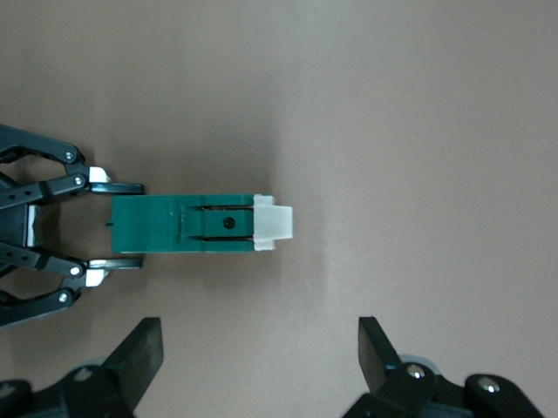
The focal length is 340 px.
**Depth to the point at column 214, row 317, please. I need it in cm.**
27.7 cm

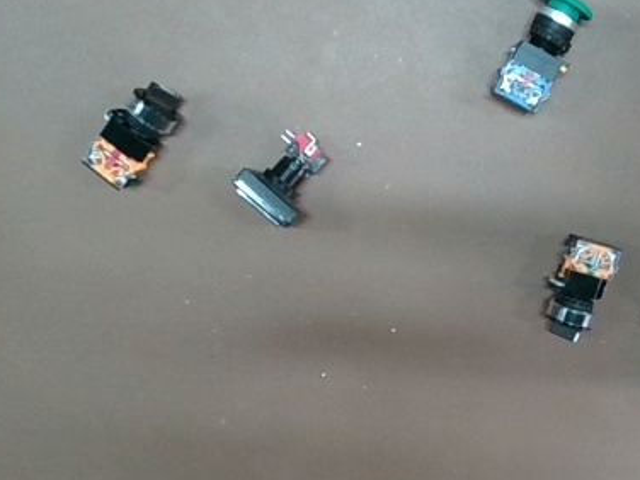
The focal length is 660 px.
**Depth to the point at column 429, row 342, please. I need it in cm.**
51.1 cm

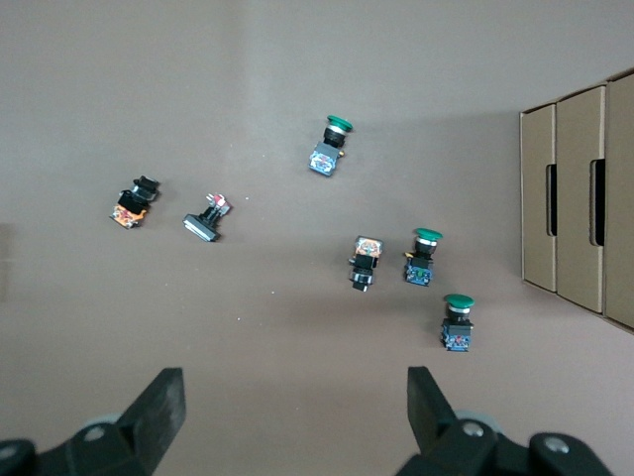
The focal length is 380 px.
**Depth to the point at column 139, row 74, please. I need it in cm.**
54.6 cm

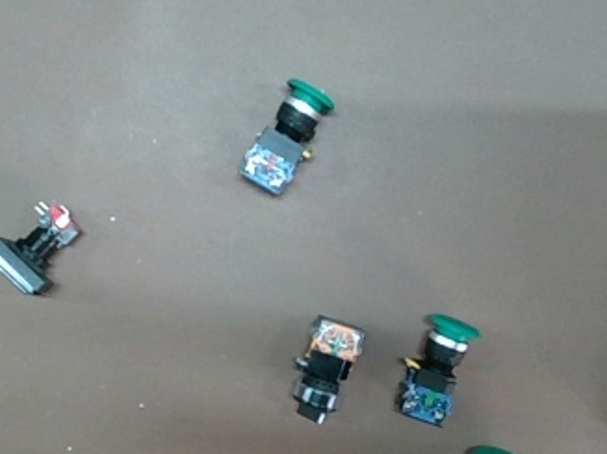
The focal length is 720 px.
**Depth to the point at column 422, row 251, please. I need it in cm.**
55.5 cm

